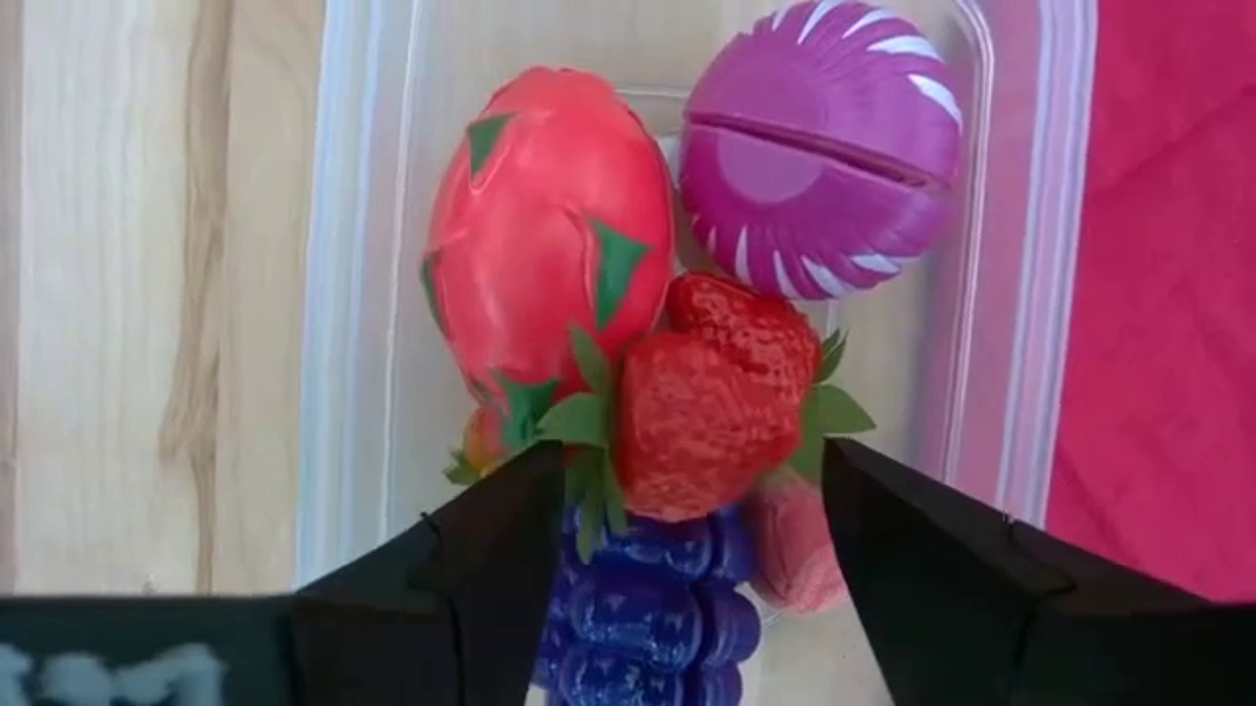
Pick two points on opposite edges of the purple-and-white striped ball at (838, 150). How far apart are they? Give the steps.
Physical size ≈ 5.0 cm
Edges: (680, 150), (958, 150)
Apparent size = 958 − 680 = 278 px
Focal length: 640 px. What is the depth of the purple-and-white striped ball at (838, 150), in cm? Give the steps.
Depth = focal length × physical size / apparent size = 640 × 5.0 / 278 = 11.5 cm
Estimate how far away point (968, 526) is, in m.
0.071
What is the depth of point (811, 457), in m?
0.131
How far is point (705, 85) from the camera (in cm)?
12.1
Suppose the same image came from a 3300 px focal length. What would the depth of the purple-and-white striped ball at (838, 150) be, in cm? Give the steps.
Depth = focal length × physical size / apparent size = 3300 × 5.0 / 278 = 59.4 cm
